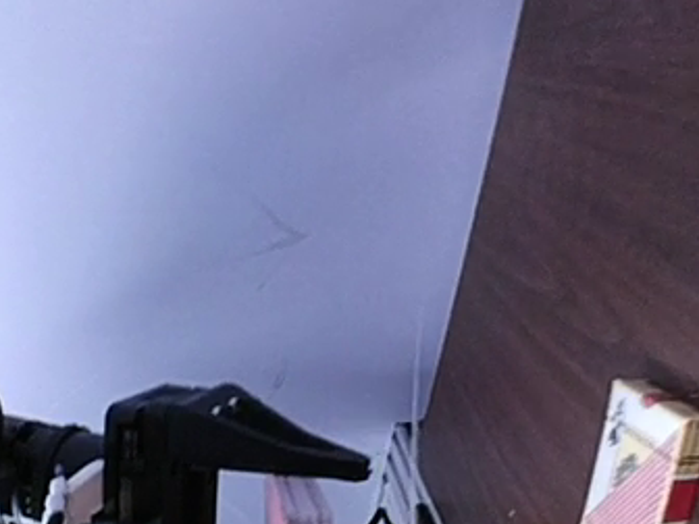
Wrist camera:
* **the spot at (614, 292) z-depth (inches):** 15.8
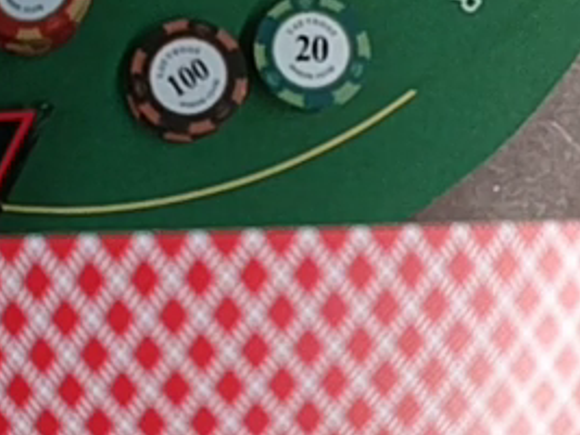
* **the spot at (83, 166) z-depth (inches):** 9.9
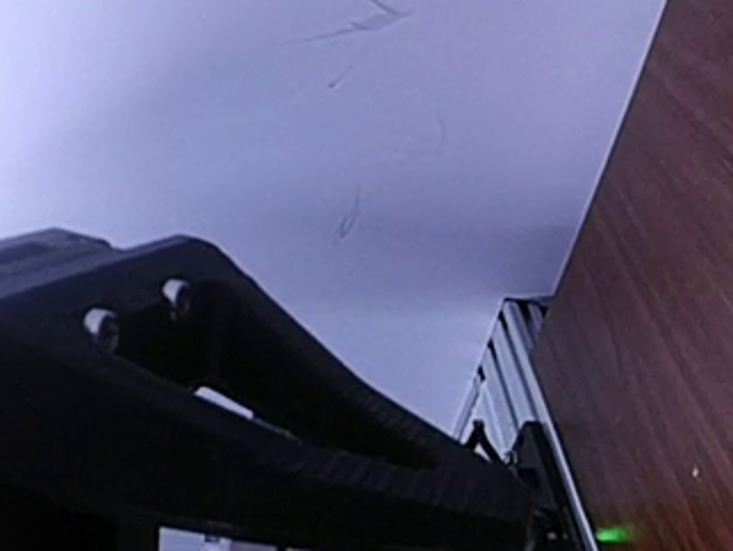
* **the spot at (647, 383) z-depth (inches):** 15.4
